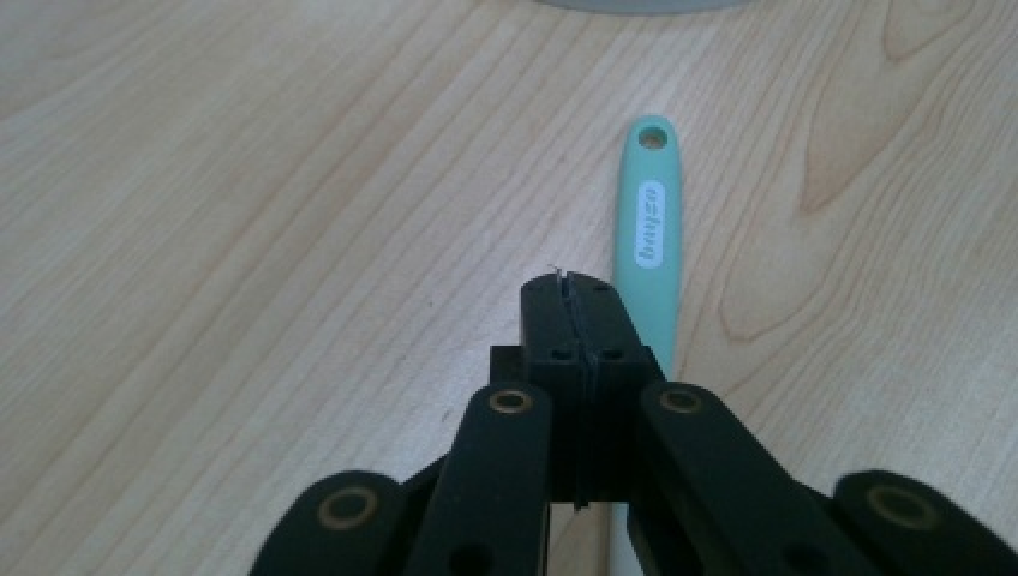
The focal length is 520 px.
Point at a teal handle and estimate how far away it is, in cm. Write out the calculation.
Pixel: (649, 214)
Endpoints: (615, 247), (680, 247)
Apparent size = 680 - 615 = 65 px
Real size ≈ 1.6 cm
Depth = focal length * real size / apparent size = 520 * 1.6 / 65 = 12.8 cm
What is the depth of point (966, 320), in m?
0.13
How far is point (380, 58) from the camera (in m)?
0.16
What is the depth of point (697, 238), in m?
0.14
